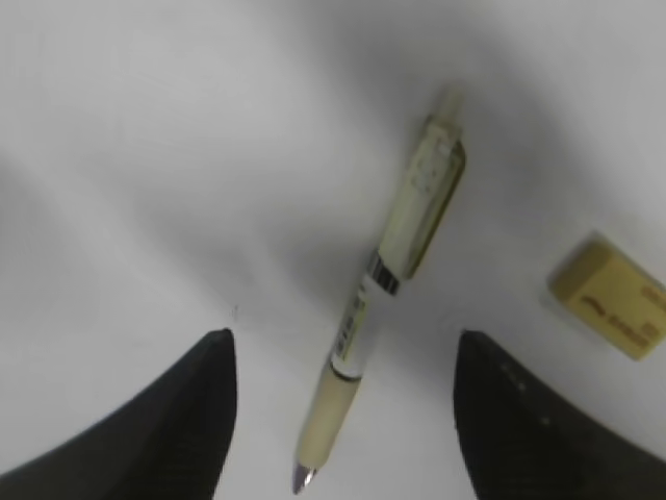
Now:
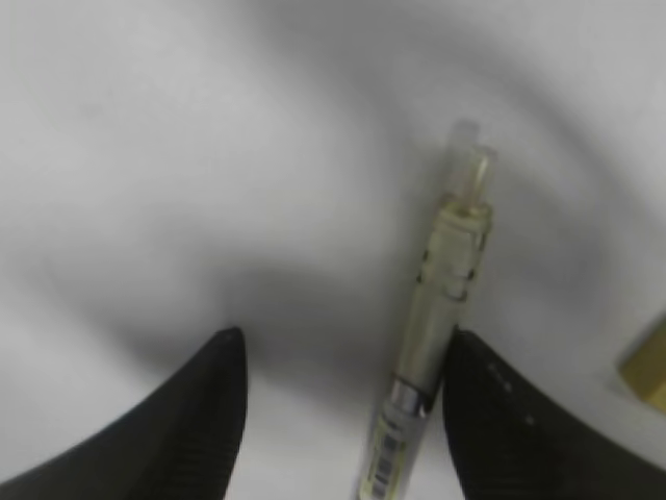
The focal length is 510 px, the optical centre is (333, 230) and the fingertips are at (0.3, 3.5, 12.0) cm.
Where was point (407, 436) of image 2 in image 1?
[368, 299]
